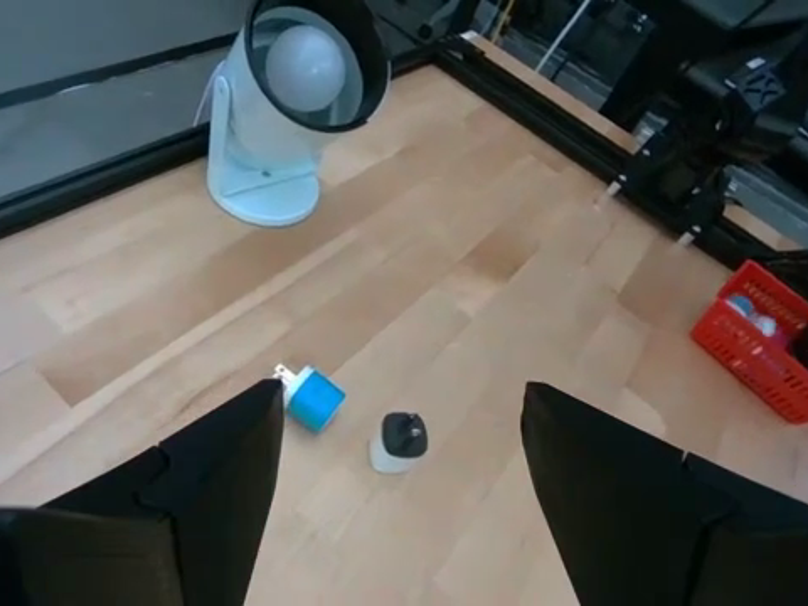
<question>Horizontal alignment with the blue plug requires moving which way, left or right? Use a full sentence.</question>
<answer>The blue plug is positioned to the gripper's left.</answer>
<question>How far does the camera sit from the blue plug (inches)? Use a full sentence.</question>
<answer>The picture puts the blue plug at a depth of 14.2in.</answer>
